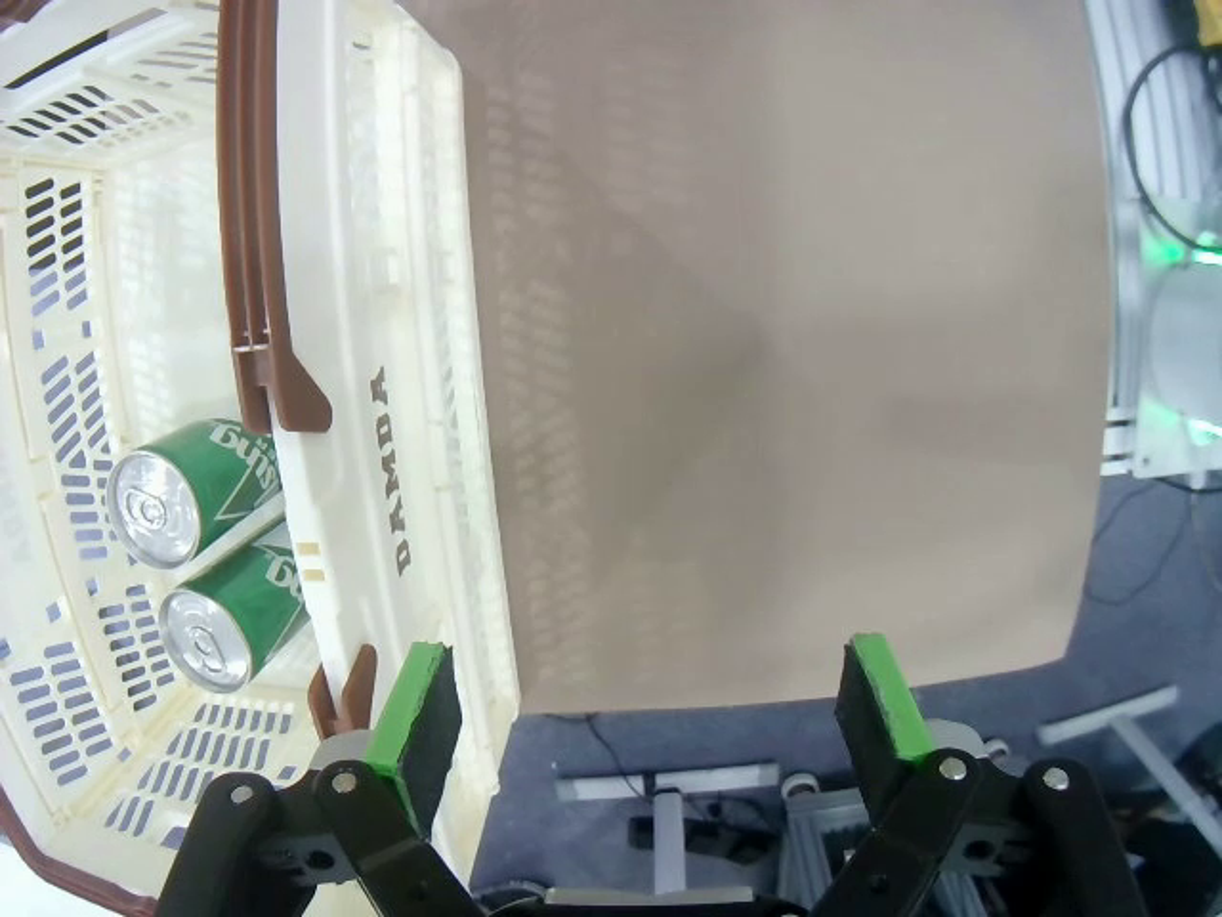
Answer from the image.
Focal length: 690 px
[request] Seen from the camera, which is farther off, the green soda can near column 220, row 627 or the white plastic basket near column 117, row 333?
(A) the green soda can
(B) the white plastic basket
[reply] (B)
